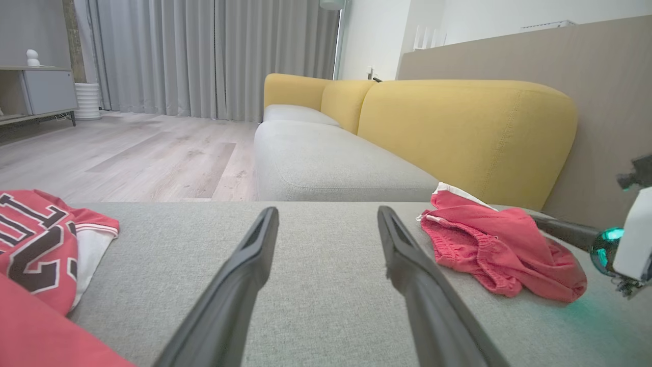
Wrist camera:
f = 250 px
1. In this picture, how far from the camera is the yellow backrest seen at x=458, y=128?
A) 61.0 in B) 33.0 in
B
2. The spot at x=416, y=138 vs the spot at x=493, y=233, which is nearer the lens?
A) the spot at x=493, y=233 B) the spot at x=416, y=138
A
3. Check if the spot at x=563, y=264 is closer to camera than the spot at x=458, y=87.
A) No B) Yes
B
